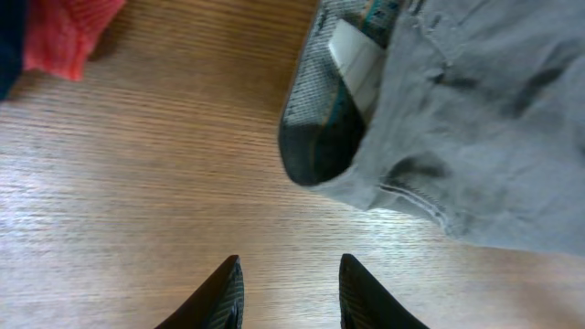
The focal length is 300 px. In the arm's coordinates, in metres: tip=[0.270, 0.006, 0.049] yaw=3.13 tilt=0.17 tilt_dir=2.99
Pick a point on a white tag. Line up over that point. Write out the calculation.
White tag: at (356, 53)
Where the gripper would land: (271, 175)
Offset right in the image ≈ 0.037 m
Offset up in the image ≈ 0.057 m
Image right, in the arm's axes = (cos(yaw), sin(yaw)) = (cos(3.13), sin(3.13)) = (-1.000, 0.012)
Image up, in the arm's axes = (-sin(yaw), cos(yaw)) = (-0.012, -1.000)
Move = offset right · image right + offset up · image up = 0.037 · (-1.000, 0.012) + 0.057 · (-0.012, -1.000) = (-0.038, -0.057) m
Target = tip + move = (0.270, 0.006) + (-0.038, -0.057) = (0.232, -0.051) m
Length of the move = √((-0.038)² + (-0.057)²) = 0.069 m
Lined up before the move (within 0.02 m)? 0.069 ≥ 0.02, so no
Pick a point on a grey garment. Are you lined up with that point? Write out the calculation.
Grey garment: at (468, 155)
Where the gripper would land: (271, 175)
Offset right in the image ≈ 0.110 m
Offset up in the image ≈ 0.003 m
Image right, in the arm's axes = (cos(yaw), sin(yaw)) = (cos(3.13), sin(3.13)) = (-1.000, 0.012)
Image up, in the arm's axes = (-sin(yaw), cos(yaw)) = (-0.012, -1.000)
Move = offset right · image right + offset up · image up = 0.110 · (-1.000, 0.012) + 0.003 · (-0.012, -1.000) = (-0.110, -0.002) m
Target = tip + move = (0.270, 0.006) + (-0.110, -0.002) = (0.160, 0.004) m
Length of the move = √((-0.110)² + (-0.002)²) = 0.110 m
Lined up (within 0.02 m)? 0.110 ≥ 0.02, so no
